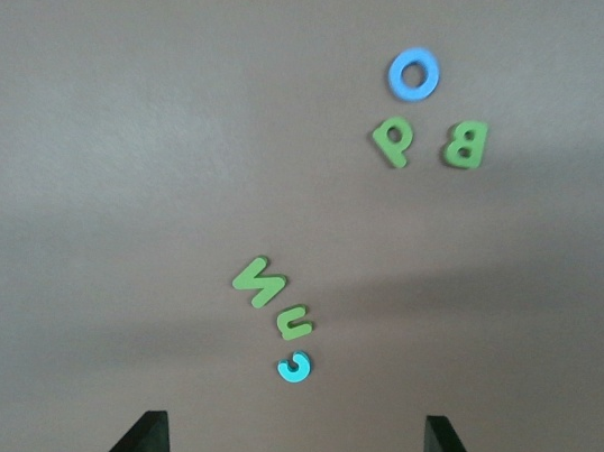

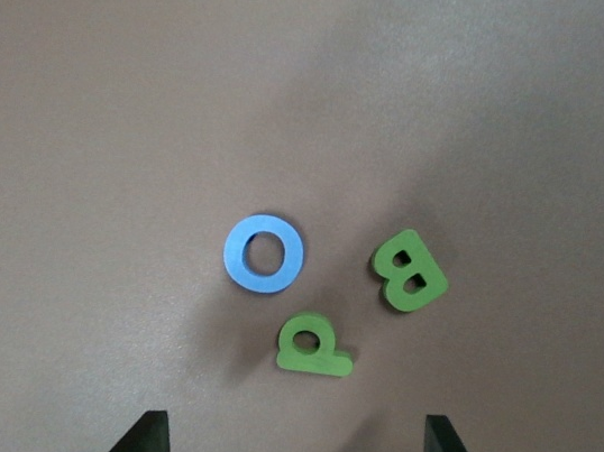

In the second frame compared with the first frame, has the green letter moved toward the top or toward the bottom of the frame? toward the bottom
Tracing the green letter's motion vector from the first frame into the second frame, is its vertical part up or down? down
